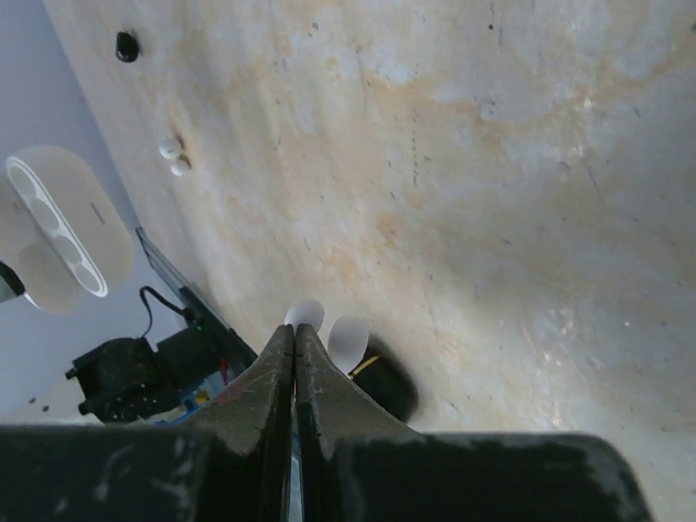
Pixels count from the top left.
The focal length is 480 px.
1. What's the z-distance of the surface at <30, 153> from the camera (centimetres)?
Approximately 17.5 cm.
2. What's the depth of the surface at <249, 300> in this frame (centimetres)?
Approximately 37.7 cm.
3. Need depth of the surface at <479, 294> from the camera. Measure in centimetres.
Approximately 15.1 cm.
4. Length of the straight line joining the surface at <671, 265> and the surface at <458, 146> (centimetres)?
Approximately 5.6 cm.
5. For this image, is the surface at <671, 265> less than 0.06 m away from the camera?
No.
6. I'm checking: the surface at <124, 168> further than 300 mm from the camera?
Yes.
